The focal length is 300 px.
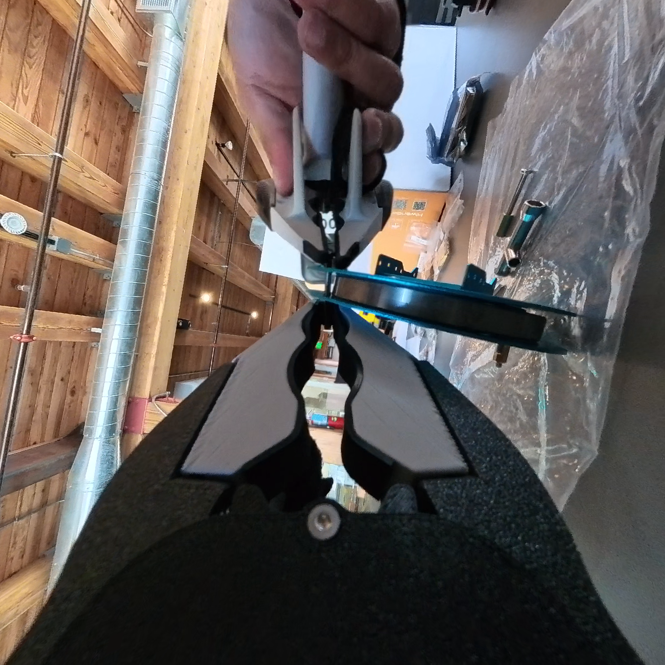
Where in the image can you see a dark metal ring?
[453,305]

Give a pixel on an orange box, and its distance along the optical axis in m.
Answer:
(415, 213), 0.396 m

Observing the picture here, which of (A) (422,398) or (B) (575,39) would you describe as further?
(B) (575,39)

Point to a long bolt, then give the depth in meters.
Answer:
(520, 191), 0.187 meters

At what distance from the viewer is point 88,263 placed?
257.1 centimetres

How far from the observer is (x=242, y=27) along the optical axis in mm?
155

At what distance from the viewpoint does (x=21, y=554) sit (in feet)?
8.258

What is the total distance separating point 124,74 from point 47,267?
188.8 centimetres

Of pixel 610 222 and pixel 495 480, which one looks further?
pixel 610 222

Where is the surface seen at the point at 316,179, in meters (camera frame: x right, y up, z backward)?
(-0.010, 0.093, -0.179)

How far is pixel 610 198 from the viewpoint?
115 mm

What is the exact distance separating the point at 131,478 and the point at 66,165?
10.237 feet

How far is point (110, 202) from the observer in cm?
257.1

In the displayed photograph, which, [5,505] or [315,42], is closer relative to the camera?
[315,42]

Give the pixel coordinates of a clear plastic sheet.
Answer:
(587, 168)

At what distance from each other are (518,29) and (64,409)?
3.762 metres

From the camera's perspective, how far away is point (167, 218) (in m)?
2.916

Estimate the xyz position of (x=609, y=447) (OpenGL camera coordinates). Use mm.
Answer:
(95, -39, -103)

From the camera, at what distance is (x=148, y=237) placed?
2585 mm

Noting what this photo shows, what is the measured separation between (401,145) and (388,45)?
258 mm

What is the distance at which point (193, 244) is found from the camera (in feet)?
12.486
